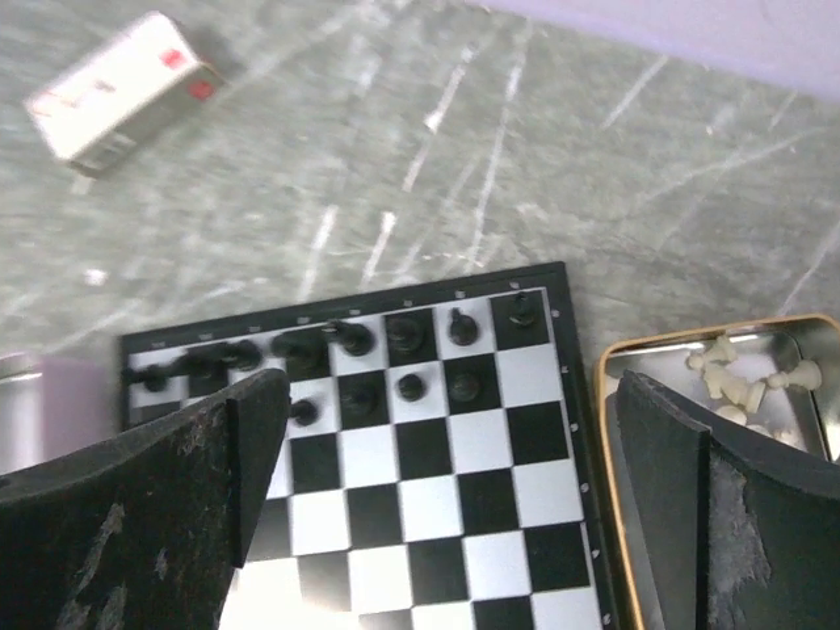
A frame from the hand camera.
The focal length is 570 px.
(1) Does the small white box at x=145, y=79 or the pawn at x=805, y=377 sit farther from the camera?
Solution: The small white box
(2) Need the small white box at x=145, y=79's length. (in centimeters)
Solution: 11.4 centimeters
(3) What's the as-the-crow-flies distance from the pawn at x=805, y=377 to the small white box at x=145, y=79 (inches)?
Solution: 17.3 inches
